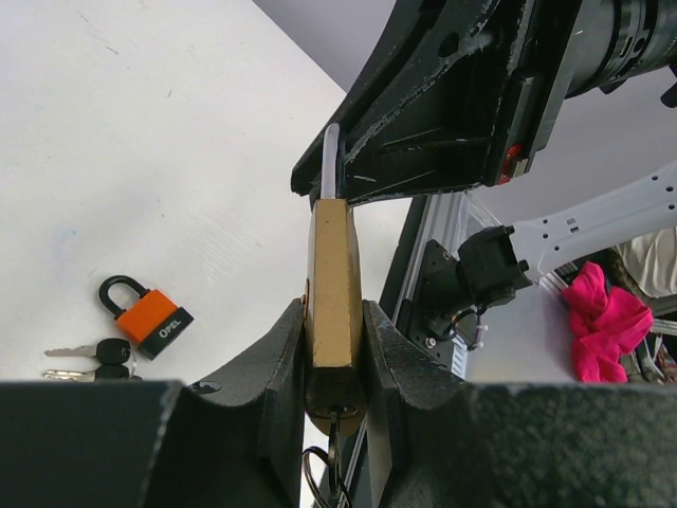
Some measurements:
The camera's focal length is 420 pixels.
The distance between the lens and pixel (554, 105) is 16.7 cm.
Measured from the camera, pixel (574, 318) is 85.0 cm away.
Of pixel (46, 247) and pixel (97, 149), the one nearer the lens is pixel (46, 247).
From where the picture was taken, pixel (362, 43) is about 68.6 cm away.
Between pixel (410, 394) and pixel (546, 83), the object deeper in the scene is pixel (546, 83).
